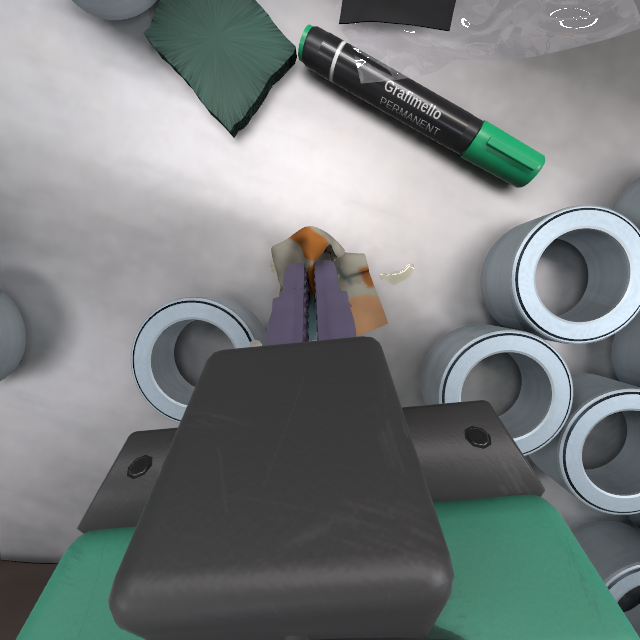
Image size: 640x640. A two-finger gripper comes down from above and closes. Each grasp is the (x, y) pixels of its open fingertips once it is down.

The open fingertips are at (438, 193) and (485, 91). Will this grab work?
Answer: Yes

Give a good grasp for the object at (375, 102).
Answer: [[404, 153], [448, 93]]

